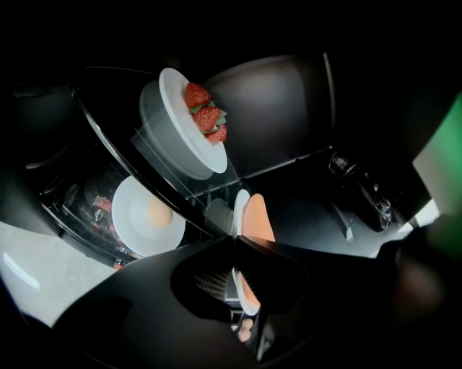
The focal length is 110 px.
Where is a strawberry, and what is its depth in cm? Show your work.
Location: (217, 136)
Endpoints: (209, 140), (226, 131)
Size in pixels = √((226 - 209)² + (140 - 131)²) = 19 px
Physical size ≈ 2.7 cm
Depth = focal length × physical size / size in pixels = 110 × 2.7 / 19 = 15.6 cm
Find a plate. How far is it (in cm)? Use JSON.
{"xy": [146, 240], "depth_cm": 13.2}
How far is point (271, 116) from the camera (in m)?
0.227
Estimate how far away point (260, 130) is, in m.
0.248
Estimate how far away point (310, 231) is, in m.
0.191
